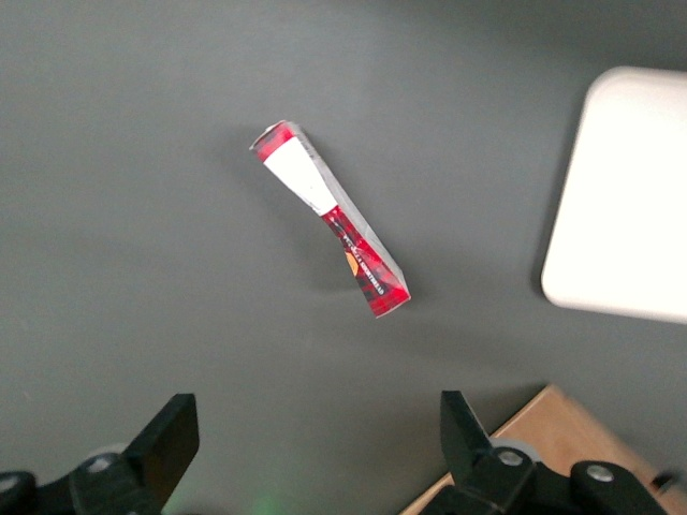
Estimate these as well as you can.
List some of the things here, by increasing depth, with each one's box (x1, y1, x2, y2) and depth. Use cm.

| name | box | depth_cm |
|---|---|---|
| red and white box | [250, 121, 411, 318] | 37.9 |
| white plastic tray | [542, 68, 687, 323] | 49.2 |

